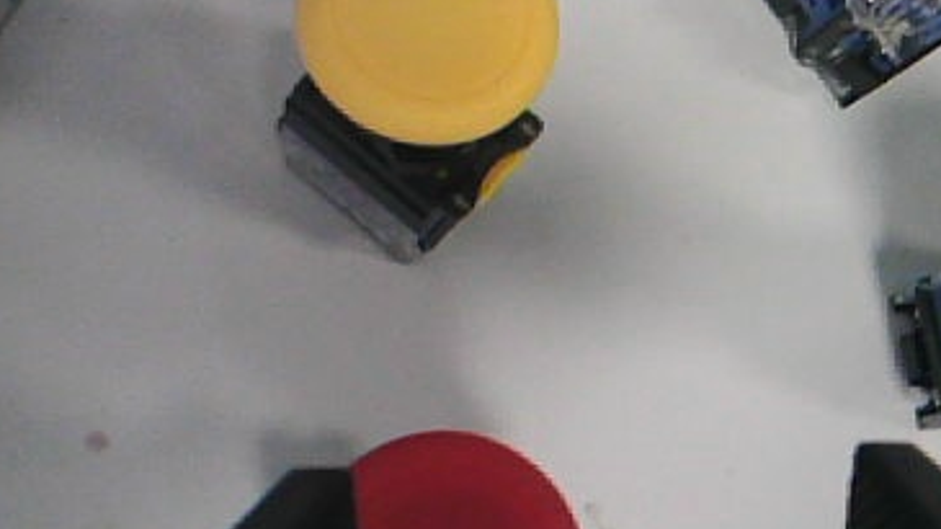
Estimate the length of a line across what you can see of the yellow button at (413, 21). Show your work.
True size: about 3.8 cm
Edges: (297, 21), (558, 21)
Size in the image = 558 - 297 = 261 px
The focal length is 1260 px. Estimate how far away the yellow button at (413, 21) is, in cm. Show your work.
Depth = focal length * true size / size in the image = 1260 * 3.8 / 261 = 18.3 cm
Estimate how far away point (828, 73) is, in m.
0.278
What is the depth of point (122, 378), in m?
0.236
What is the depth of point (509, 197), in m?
0.263
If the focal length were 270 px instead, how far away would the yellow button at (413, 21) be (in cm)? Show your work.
Depth = focal length * true size / size in the image = 270 * 3.8 / 261 = 3.9 cm
